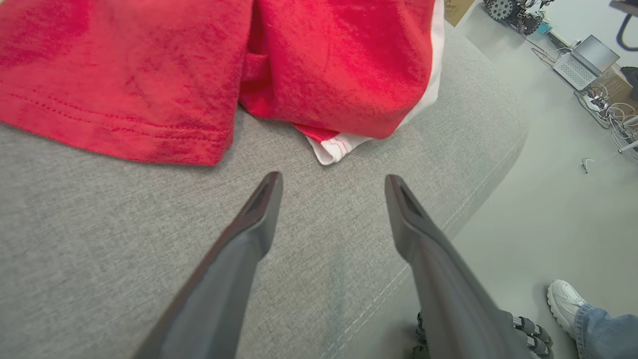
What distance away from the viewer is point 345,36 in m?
0.138

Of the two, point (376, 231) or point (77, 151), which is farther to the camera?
point (376, 231)

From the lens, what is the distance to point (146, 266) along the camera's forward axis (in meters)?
0.109

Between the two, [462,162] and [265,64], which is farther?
[462,162]

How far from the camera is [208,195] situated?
13.2 cm

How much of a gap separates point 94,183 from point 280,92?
97mm

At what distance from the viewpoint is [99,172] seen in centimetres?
11.4

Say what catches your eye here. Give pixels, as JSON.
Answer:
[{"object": "floor", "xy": [541, 172]}]

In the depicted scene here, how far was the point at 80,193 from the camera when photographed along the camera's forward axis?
108 mm

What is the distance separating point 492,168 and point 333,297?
24.5cm

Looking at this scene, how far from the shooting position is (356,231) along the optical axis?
0.552 feet

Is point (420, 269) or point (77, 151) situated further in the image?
point (77, 151)

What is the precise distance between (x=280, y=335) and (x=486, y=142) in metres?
0.291

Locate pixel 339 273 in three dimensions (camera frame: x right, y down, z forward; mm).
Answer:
(12, 55, 152)

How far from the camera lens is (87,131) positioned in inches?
4.50

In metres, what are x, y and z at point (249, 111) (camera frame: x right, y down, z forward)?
(-0.043, -0.042, 0.158)

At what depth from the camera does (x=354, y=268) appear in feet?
0.519

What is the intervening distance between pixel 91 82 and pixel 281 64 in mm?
91
